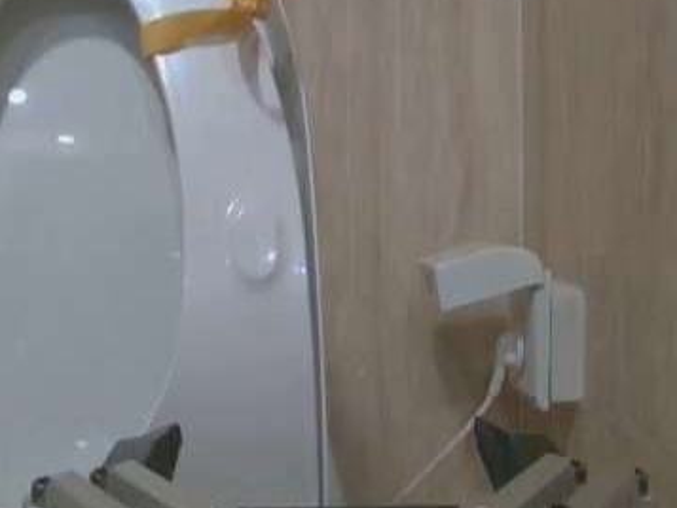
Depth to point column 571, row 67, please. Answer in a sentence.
The camera is 69.4 cm from point column 571, row 67.
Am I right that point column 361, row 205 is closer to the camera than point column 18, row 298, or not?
no
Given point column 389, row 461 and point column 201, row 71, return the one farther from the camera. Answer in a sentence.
I'd go with point column 389, row 461.
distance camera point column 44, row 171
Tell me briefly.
Depth: 45.8 cm.
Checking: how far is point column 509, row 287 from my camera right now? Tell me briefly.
Depth: 60.1 cm.
